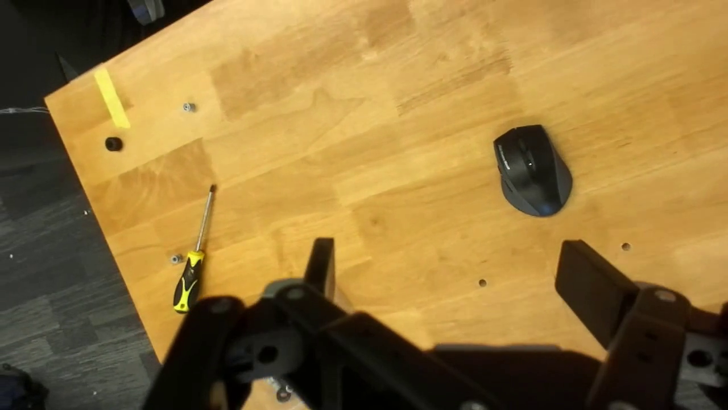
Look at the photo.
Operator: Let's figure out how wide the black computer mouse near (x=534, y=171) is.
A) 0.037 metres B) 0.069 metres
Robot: B) 0.069 metres
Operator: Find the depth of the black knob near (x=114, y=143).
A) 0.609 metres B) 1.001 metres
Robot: A) 0.609 metres
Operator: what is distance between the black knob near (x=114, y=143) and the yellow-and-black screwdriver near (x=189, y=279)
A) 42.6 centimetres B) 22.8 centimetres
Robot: B) 22.8 centimetres
